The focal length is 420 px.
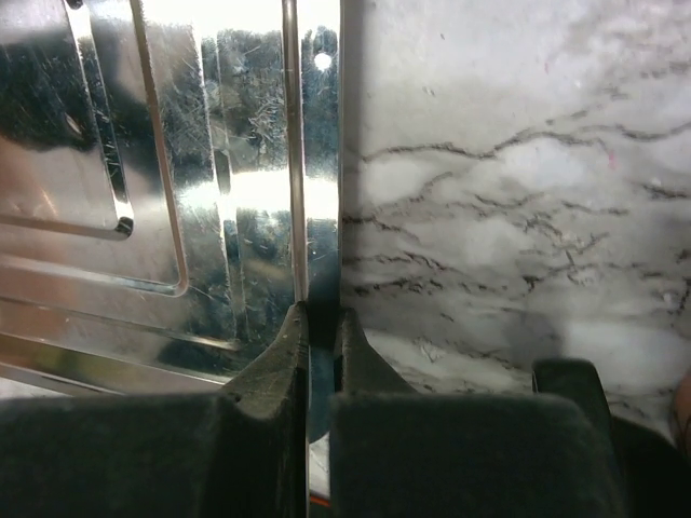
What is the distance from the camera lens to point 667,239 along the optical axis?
0.371ft

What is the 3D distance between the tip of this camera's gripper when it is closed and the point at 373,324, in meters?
0.015

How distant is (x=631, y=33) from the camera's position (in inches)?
3.77

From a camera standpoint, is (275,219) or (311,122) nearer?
(311,122)

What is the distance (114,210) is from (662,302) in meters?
0.187

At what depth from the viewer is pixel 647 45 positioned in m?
0.096

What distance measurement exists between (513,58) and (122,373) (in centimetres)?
20.7

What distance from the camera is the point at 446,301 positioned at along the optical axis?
14.0 centimetres

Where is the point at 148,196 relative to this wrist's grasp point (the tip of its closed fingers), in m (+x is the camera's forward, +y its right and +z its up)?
(0.004, -0.067, 0.043)

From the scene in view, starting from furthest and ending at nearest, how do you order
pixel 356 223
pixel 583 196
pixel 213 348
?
pixel 213 348, pixel 356 223, pixel 583 196

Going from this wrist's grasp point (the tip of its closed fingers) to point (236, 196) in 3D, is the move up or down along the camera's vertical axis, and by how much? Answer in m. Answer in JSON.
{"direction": "up", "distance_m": 0.041}

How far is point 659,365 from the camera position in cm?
13.0

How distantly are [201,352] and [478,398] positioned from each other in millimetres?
168

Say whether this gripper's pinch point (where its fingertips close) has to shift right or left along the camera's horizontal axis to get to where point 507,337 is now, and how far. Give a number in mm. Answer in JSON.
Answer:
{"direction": "right", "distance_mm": 58}

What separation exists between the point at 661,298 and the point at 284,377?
11.0cm

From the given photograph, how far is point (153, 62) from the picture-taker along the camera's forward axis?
0.422ft

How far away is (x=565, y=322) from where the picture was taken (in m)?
0.132

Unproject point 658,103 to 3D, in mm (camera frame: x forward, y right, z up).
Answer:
(100, 74, 38)

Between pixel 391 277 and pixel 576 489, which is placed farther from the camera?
pixel 391 277

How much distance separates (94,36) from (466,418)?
15.5 centimetres

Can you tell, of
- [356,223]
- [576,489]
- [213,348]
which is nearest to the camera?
[576,489]

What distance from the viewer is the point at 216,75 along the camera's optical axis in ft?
0.411

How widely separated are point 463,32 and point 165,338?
0.163 meters

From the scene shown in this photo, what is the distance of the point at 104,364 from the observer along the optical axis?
0.667ft

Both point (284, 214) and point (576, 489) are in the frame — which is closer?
point (576, 489)

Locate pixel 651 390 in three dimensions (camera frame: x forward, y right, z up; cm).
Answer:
(13.4, 9.7, -4.1)

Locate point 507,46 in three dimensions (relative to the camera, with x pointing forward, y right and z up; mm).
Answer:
(103, 39, 53)
